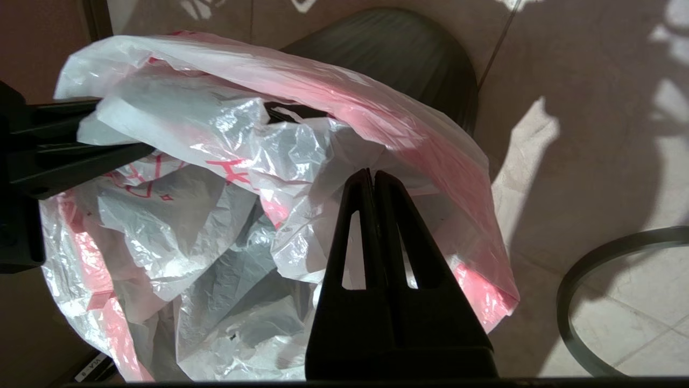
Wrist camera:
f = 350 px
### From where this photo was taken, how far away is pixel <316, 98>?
approx. 0.134 meters

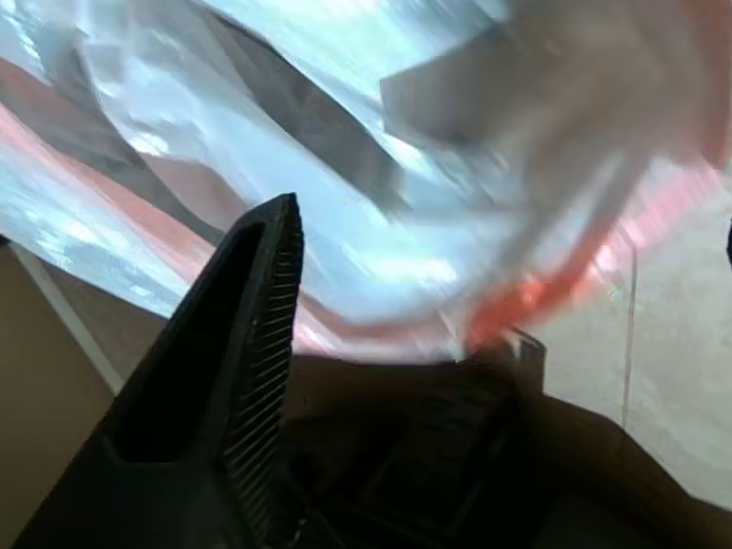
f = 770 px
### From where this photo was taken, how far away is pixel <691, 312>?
approx. 0.500 meters

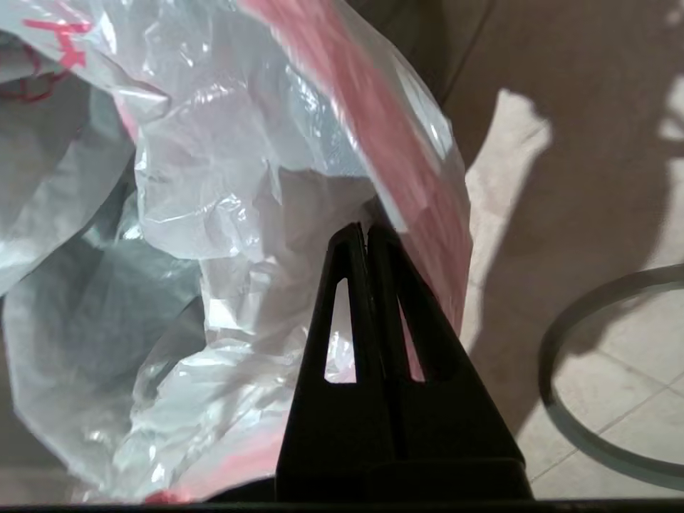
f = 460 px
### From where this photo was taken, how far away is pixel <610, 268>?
approx. 0.392 meters

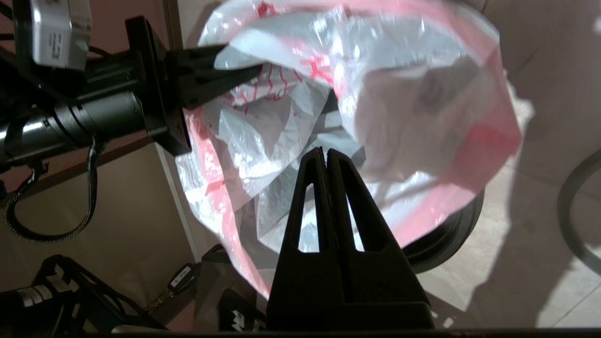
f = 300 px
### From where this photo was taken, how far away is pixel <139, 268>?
approx. 1.125 meters

